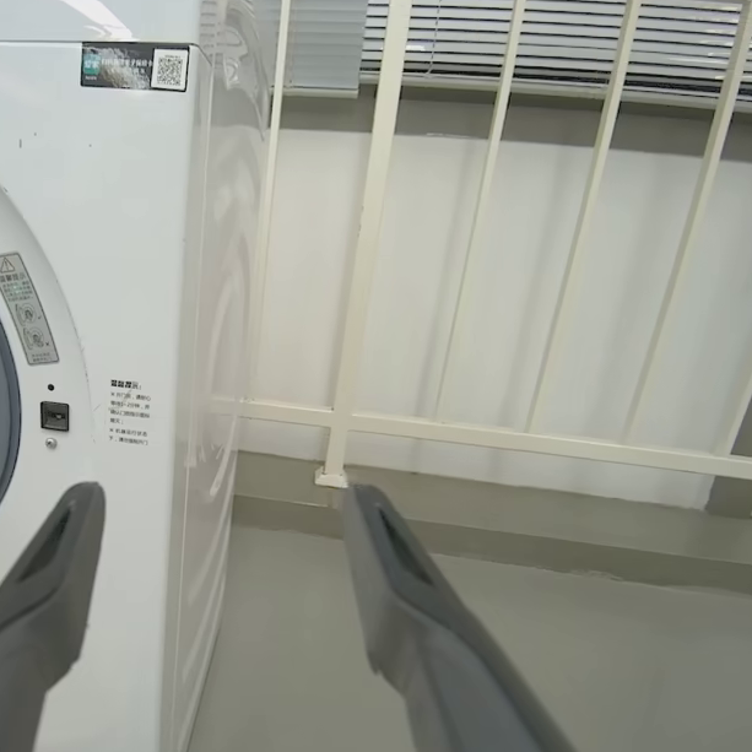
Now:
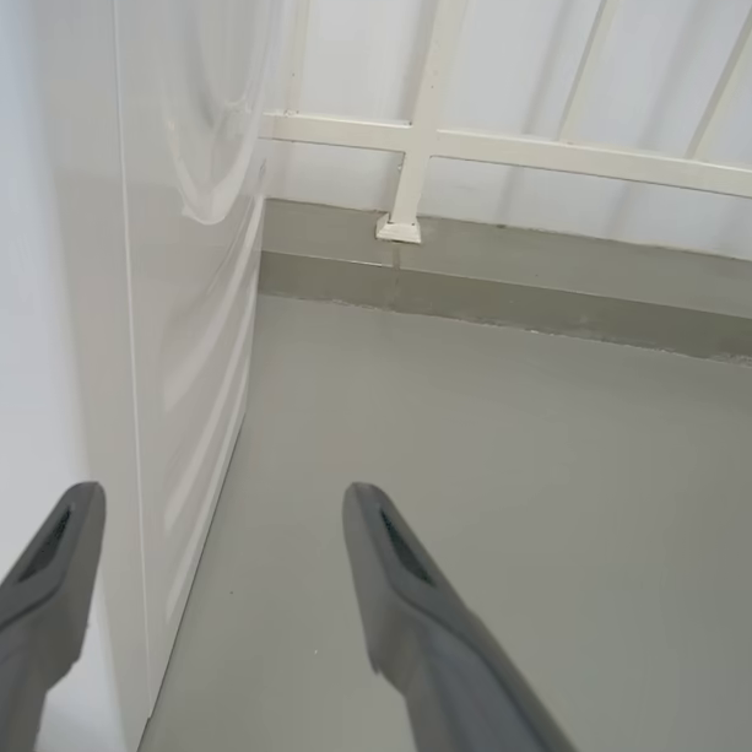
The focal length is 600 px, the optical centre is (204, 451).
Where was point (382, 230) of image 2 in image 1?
[318, 478]
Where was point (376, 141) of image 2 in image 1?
[308, 420]
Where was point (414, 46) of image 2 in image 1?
[332, 361]
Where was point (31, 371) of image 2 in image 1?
[148, 582]
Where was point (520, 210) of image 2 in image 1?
[421, 464]
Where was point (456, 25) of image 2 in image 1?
[358, 352]
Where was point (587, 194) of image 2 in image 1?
[467, 453]
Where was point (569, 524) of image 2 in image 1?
hidden
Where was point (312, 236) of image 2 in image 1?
[269, 483]
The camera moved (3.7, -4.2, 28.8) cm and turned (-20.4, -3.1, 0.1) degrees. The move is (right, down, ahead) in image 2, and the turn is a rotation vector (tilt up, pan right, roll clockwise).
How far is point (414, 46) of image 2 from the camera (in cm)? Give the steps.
Same point in image 1: (332, 361)
Lens distortion: too large to triangulate
Estimated depth ≈ 92.6 cm
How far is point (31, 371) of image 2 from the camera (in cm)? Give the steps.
Same point in image 1: (148, 582)
Lens distortion: small
Corrected for the turn = (148, 582) rotated by (20.4, 3.1, -0.1) degrees = (182, 366)
Parallax in x = 182 − 31 = 151 px
Pixels from centre = 182 − 204 = -22 px
Depth = (focal length × move right − pixels from centre × move ahead) ÷ parallax = (600 × 3.7 − (-22) × 28.8) ÷ 151 = (2220 − (-633.6)) ÷ 151 = 2853.6 ÷ 151 = 18.9 cm
